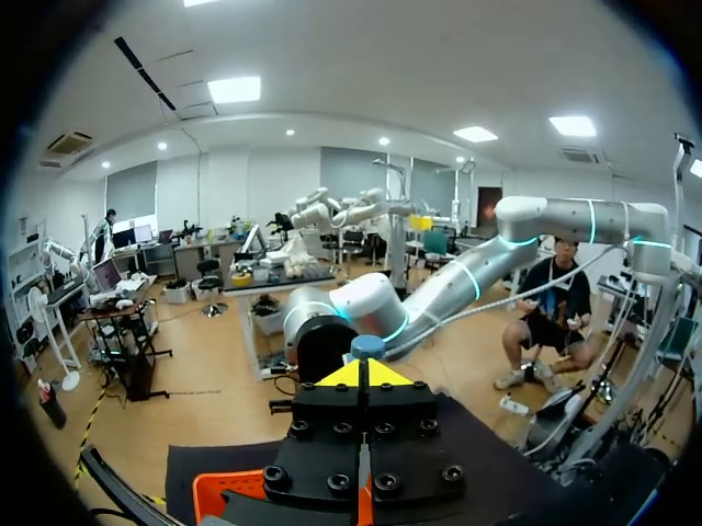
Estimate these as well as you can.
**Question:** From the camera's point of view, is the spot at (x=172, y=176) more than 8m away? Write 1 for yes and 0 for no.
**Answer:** 0

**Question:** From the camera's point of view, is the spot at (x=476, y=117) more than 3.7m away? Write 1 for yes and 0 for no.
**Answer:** 0

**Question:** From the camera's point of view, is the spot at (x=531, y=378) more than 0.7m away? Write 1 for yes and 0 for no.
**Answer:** 1

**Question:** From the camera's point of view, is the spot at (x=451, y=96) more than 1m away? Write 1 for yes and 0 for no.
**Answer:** 1

